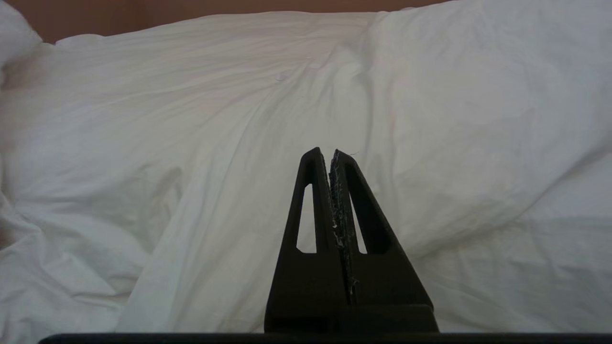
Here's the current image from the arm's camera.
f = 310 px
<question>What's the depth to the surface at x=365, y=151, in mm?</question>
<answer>That's 321mm.</answer>
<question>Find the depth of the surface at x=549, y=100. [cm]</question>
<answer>About 34.8cm.</answer>
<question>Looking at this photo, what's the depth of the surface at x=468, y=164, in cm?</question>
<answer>Looks like 32.3cm.</answer>
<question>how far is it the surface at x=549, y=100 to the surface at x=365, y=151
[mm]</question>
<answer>It comes to 224mm.</answer>
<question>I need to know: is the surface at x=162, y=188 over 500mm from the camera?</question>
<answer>no</answer>
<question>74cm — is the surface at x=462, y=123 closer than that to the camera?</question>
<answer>yes</answer>
